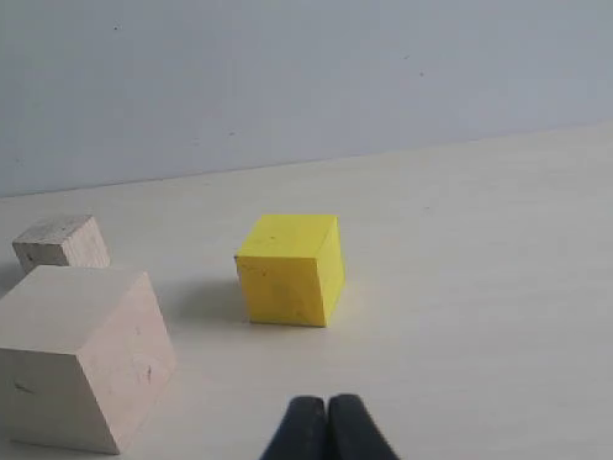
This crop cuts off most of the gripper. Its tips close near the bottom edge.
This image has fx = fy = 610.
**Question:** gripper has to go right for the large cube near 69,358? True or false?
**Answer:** false

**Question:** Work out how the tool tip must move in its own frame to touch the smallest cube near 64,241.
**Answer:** left by 20.2 centimeters, then down by 7.6 centimeters, then forward by 37.2 centimeters

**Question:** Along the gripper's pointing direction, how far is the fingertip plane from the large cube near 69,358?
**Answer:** approximately 18.4 centimeters

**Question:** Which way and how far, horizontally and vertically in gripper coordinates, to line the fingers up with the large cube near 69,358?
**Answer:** left by 13.0 centimeters, then down by 8.1 centimeters

